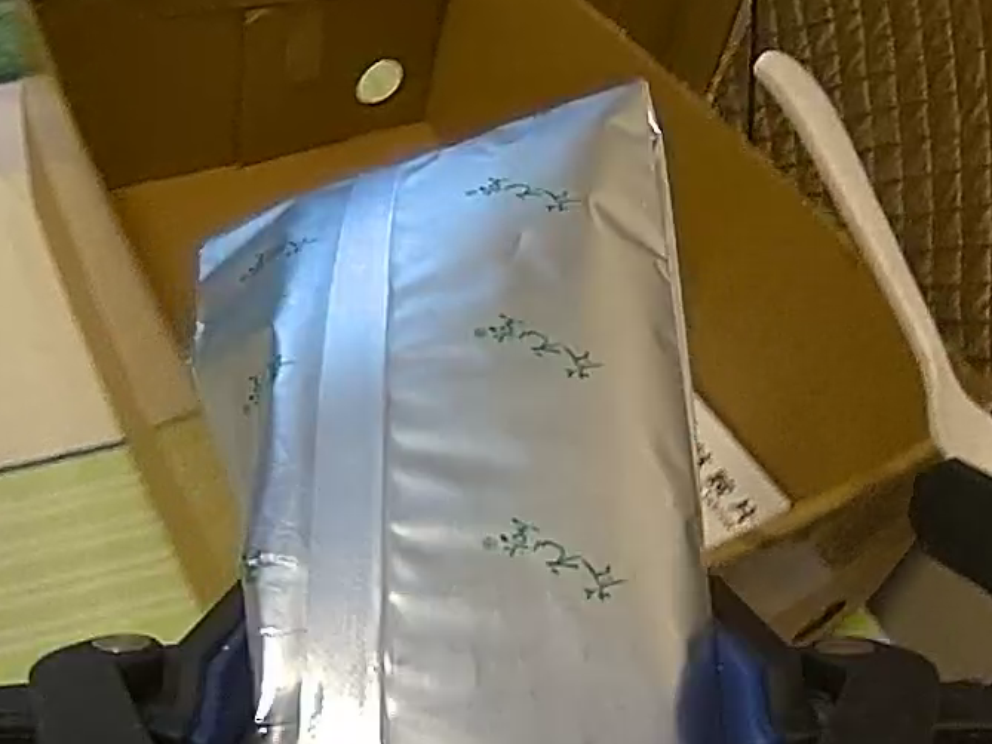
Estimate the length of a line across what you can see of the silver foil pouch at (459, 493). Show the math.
Physical size ~ 5.5 cm
Edge pixels: (241, 500), (694, 486)
Size in pixels = sqrt((694 - 241)**2 + (500 - 486)**2) = 453 px
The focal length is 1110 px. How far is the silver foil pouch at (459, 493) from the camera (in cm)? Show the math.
Depth = focal length * physical size / size in pixels = 1110 * 5.5 / 453 = 13.5 cm
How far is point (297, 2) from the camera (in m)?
0.474
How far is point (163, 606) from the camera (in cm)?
36.0
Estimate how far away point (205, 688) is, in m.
0.103
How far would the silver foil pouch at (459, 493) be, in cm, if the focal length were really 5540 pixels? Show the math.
Depth = focal length * physical size / size in pixels = 5540 * 5.5 / 453 = 67.3 cm
